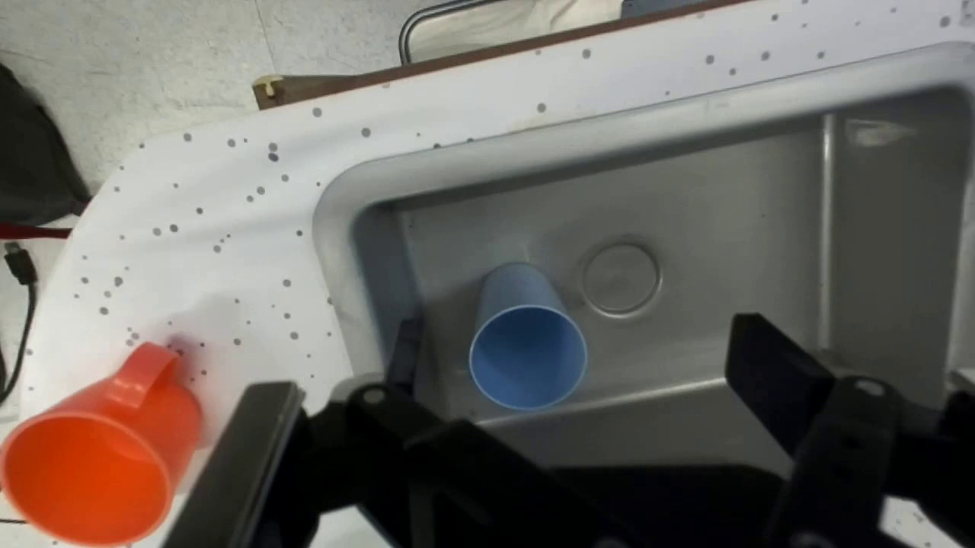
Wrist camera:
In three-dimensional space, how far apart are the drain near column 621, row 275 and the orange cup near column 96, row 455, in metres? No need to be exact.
0.24 m.
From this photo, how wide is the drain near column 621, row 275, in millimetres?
37 mm.
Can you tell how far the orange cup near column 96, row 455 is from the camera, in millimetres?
226 mm.
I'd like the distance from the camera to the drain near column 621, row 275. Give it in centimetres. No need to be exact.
27 cm.
